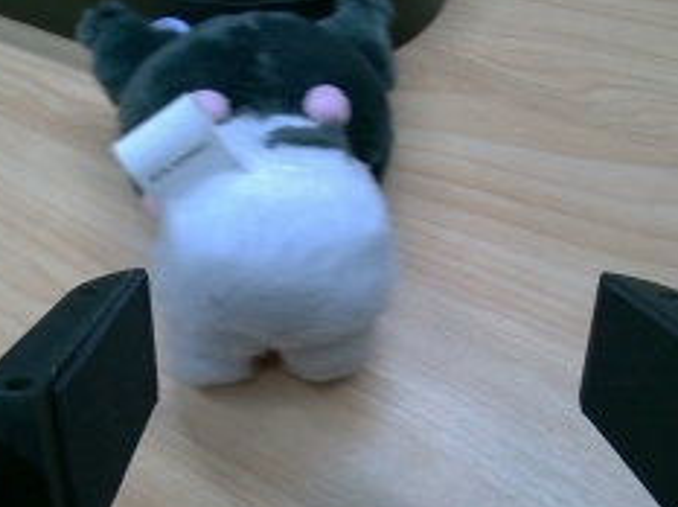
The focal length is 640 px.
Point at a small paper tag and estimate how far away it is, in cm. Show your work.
Position in the image: (173, 150)
Edges: (137, 183), (213, 129)
Apparent span = √((213 − 137)² + (183 − 129)²) = 93 px
True span ≈ 1.7 cm
Distance = focal length × true span ÷ apparent span = 640 × 1.7 ÷ 93 = 11.7 cm
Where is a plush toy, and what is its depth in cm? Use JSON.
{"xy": [272, 257], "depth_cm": 11.6}
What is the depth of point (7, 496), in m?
0.068
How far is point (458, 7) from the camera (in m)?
0.251
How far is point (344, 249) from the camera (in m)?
0.119
